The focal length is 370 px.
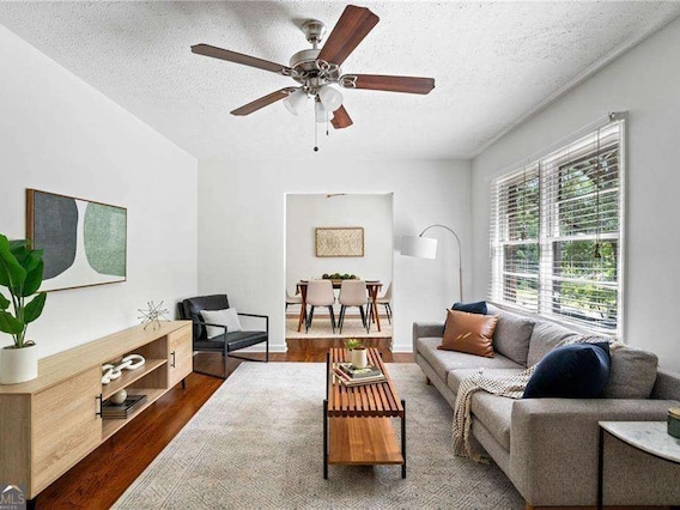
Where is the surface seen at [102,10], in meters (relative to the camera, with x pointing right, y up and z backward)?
(-1.23, 1.26, -1.86)

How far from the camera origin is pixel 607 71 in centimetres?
245

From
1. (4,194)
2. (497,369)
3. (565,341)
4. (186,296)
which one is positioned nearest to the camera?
(4,194)

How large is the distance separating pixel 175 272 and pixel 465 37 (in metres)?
3.67

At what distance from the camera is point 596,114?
254cm

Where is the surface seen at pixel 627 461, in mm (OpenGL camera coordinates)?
(1292, -928, -1674)

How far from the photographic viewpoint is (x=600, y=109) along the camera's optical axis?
2.52 meters

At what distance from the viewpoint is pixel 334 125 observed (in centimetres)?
274

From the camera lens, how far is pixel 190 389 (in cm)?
348

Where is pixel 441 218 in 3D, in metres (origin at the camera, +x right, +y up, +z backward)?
(1.35, 0.49, -4.94)

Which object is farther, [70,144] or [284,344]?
[284,344]

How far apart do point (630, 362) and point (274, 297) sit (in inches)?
149

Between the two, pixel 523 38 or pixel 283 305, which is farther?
pixel 283 305

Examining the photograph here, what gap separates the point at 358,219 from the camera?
24.4ft

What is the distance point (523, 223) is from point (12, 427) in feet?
13.2

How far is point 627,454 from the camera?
167 cm

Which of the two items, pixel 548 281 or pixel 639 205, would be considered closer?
pixel 639 205

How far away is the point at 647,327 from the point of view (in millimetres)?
2160

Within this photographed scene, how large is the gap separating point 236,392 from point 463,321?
2.19m

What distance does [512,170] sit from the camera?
3.75 m

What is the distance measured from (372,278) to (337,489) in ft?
18.2

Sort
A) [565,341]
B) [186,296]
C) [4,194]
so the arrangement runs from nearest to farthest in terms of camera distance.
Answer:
1. [4,194]
2. [565,341]
3. [186,296]

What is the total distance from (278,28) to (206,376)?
331 centimetres
